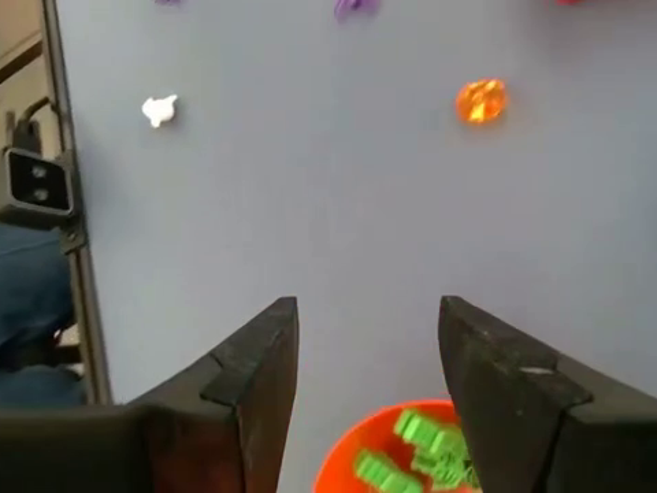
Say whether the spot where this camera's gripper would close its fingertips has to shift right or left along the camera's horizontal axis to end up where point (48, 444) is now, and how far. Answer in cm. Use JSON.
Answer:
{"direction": "left", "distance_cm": 3.2}

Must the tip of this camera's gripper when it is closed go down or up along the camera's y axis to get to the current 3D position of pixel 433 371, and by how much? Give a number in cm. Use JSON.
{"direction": "down", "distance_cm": 4.3}

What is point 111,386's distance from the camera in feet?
0.979

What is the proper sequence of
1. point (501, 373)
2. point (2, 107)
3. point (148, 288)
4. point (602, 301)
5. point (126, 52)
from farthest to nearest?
point (2, 107) > point (126, 52) > point (148, 288) > point (602, 301) > point (501, 373)

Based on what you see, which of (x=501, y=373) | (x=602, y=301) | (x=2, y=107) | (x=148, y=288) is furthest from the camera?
(x=2, y=107)

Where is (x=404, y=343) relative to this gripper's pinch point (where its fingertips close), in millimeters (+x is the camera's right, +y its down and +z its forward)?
(29, 31, 118)

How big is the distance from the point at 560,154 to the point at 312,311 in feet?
0.489

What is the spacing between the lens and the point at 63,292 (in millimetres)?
590

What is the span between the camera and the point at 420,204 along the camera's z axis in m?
0.235

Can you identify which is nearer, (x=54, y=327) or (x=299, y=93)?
(x=299, y=93)

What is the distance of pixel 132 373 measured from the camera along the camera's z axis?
0.293 meters

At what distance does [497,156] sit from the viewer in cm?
22.4

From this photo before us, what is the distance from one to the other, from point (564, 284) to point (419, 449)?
0.101 m

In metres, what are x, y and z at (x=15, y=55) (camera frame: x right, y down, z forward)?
(-1.273, -0.778, 1.784)

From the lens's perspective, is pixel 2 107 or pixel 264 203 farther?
pixel 2 107

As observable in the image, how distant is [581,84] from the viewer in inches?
8.40

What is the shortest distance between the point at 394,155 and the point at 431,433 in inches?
5.57

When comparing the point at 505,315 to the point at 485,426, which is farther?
the point at 505,315

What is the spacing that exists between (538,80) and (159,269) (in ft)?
0.823

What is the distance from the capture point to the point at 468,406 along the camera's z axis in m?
0.091

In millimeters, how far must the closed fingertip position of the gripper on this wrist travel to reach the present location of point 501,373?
39

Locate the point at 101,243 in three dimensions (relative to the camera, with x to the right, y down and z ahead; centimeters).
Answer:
(-16.5, -0.3, 32.2)

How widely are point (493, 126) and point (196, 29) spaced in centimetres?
22.0

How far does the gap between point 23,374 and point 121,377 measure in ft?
1.214

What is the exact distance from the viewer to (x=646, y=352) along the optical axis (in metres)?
0.188

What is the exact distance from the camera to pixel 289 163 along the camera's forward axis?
0.270m

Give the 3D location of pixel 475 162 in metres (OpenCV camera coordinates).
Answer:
(0.075, -0.043, 0.228)
